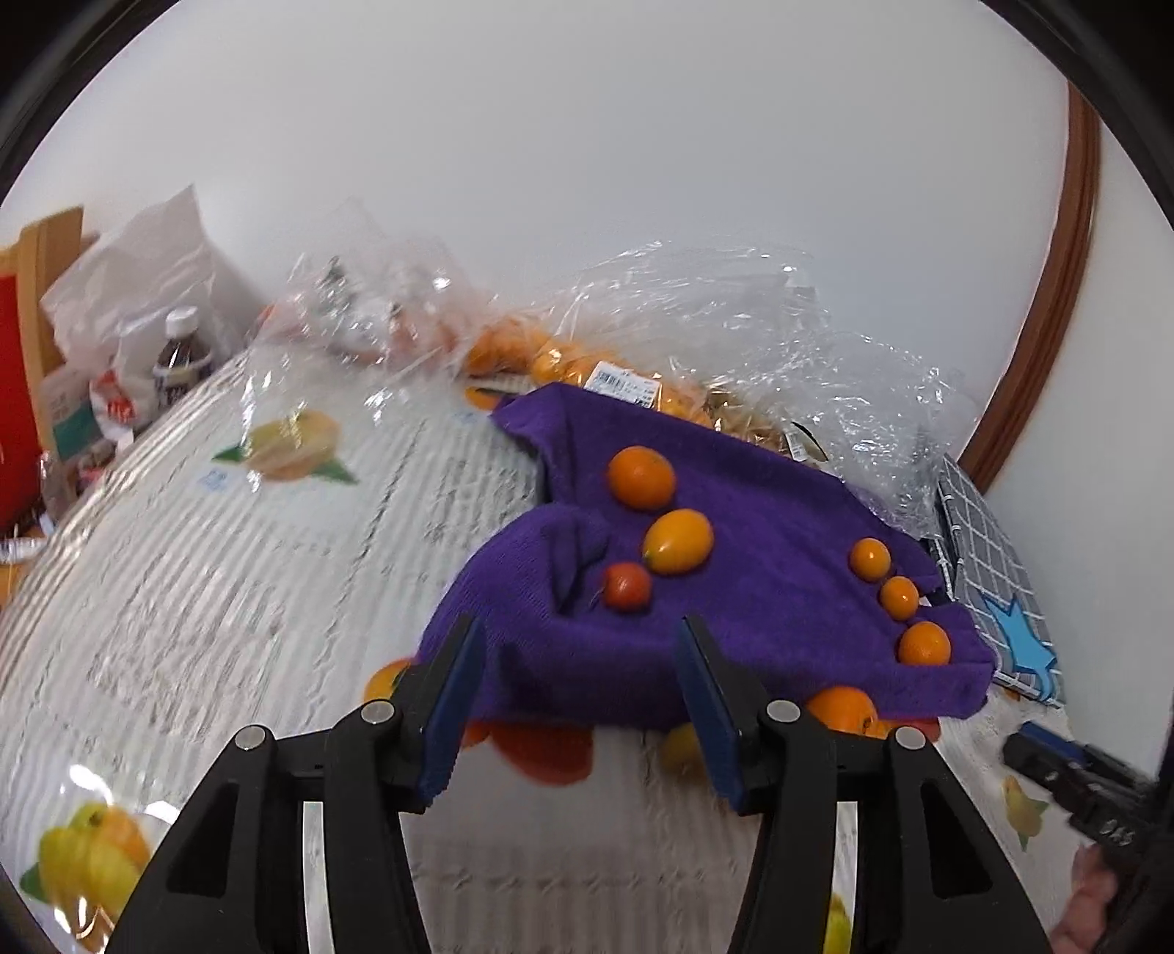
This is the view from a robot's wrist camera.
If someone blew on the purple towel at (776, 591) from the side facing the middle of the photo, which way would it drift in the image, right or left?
right
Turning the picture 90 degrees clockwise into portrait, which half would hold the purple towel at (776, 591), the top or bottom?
bottom
